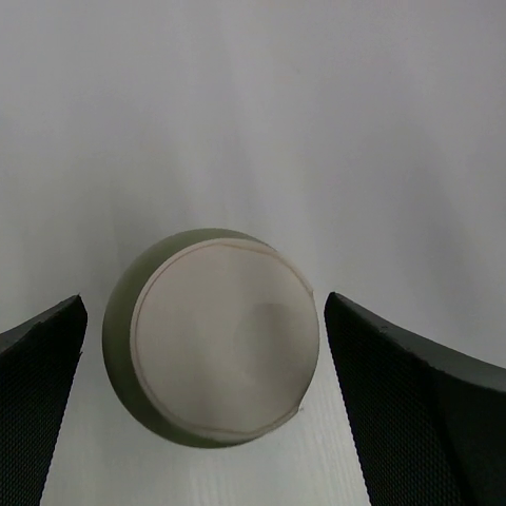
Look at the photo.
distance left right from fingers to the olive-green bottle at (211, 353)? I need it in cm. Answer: right by 0.2
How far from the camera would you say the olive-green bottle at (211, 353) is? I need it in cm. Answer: 9.7
